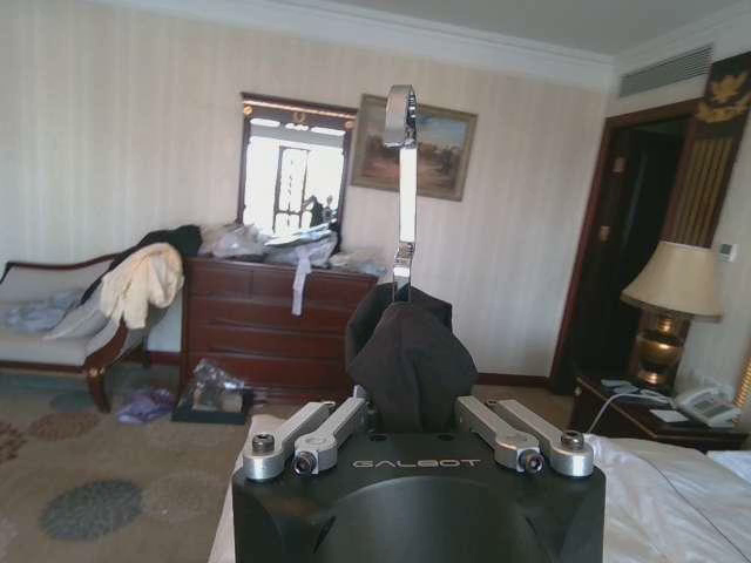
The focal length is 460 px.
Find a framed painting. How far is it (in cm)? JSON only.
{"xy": [432, 147], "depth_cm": 324.5}
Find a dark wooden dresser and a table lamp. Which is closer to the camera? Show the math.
Dark wooden dresser: pixel (276, 329), depth ≈ 288.1 cm
Table lamp: pixel (671, 305), depth ≈ 214.1 cm
Comparison: 214.1 < 288.1
Closer: table lamp
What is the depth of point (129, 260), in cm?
246.7
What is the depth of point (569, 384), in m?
3.627
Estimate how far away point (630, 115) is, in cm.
305.7
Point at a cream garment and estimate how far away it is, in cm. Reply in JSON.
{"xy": [142, 285], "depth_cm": 243.4}
